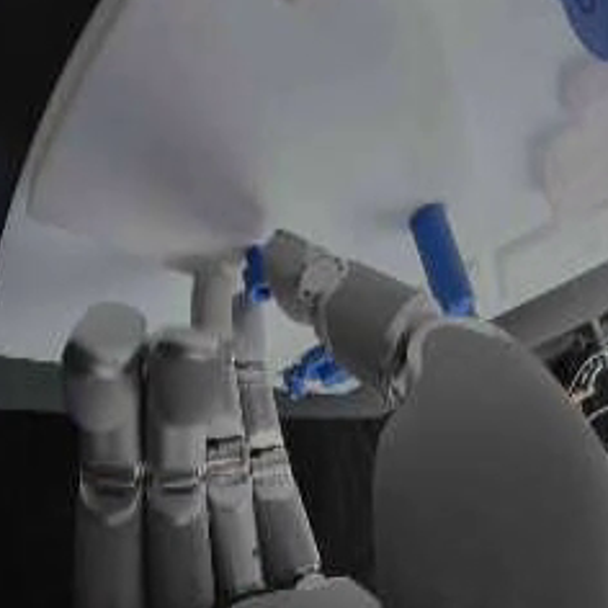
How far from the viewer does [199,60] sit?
2.95 inches

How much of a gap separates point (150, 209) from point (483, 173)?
0.453 ft

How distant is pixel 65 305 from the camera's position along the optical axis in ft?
0.472

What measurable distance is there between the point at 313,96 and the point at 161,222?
0.189 feet

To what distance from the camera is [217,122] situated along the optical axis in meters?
0.090

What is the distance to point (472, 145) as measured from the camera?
0.129 m

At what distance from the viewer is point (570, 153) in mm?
139

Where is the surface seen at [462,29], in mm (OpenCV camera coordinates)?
(46, -69, 89)

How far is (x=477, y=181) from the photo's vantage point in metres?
0.149

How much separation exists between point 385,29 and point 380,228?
0.074m

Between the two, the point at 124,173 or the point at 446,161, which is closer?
the point at 124,173

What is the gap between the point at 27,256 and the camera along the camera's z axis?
0.114 meters

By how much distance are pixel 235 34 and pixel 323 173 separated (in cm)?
5.2

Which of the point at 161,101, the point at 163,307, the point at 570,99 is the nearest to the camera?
the point at 161,101

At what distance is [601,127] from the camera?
125mm

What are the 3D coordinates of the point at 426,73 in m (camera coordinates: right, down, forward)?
(0.038, -0.060, 0.100)

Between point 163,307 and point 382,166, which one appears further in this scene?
point 163,307

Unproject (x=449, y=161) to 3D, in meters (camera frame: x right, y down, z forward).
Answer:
(0.059, -0.049, 0.133)

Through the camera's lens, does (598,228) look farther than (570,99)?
Yes

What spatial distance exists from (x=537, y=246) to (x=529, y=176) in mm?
70

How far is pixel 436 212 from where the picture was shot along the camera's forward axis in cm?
13.9

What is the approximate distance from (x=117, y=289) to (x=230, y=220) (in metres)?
0.069

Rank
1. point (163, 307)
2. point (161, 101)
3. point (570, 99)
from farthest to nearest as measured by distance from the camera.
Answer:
point (163, 307) > point (570, 99) > point (161, 101)
